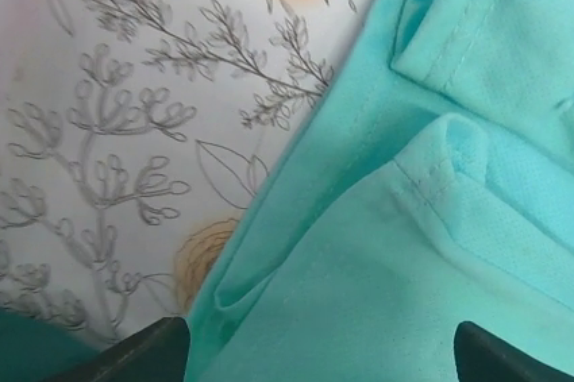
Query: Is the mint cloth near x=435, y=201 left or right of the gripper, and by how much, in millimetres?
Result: My estimate is 35 millimetres right.
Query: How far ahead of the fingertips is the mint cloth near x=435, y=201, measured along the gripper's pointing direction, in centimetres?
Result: 3.6 centimetres more.
